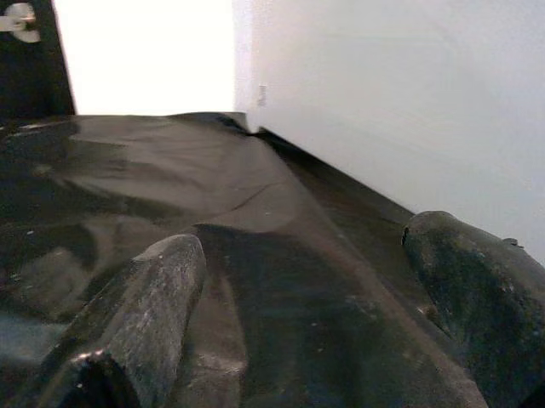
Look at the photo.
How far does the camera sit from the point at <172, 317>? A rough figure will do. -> About 8 centimetres
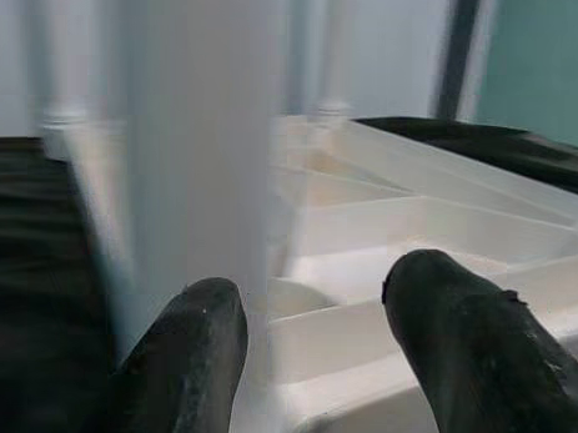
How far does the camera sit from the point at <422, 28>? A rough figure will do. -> About 87 centimetres
